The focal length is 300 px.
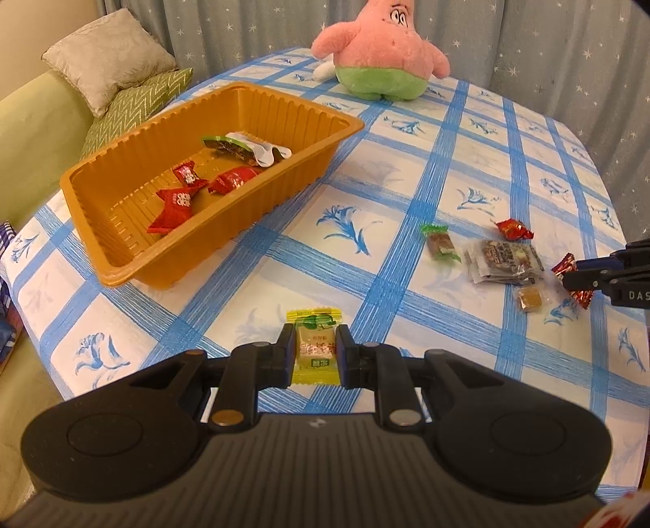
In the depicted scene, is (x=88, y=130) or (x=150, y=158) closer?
(x=150, y=158)

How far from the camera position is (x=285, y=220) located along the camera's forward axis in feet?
0.935

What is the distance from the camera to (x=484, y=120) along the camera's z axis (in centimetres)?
45.6

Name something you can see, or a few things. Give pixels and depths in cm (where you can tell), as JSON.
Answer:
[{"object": "blue-checked tablecloth", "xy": [406, 170], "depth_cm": 34.0}, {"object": "orange tray", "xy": [122, 260]}, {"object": "yellow-wrapped candy", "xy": [315, 349], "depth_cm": 14.3}]

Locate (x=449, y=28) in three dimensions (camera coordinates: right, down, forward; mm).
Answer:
(319, -552, 522)

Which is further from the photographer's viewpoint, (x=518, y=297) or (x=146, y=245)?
(x=146, y=245)

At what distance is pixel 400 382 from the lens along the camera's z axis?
0.248 feet

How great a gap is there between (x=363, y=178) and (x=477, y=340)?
0.208 m

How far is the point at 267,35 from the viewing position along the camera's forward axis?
2.526ft

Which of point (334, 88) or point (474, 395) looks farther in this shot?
point (334, 88)

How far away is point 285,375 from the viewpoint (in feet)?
0.313

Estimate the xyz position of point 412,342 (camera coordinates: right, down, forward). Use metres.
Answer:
(0.071, 0.063, 0.211)

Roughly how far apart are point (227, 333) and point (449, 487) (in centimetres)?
19.9

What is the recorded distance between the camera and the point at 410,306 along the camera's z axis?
0.230 metres

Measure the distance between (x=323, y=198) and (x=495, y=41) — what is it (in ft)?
2.083

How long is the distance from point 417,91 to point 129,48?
1.078m

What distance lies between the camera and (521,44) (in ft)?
1.623

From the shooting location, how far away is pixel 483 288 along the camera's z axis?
240 millimetres
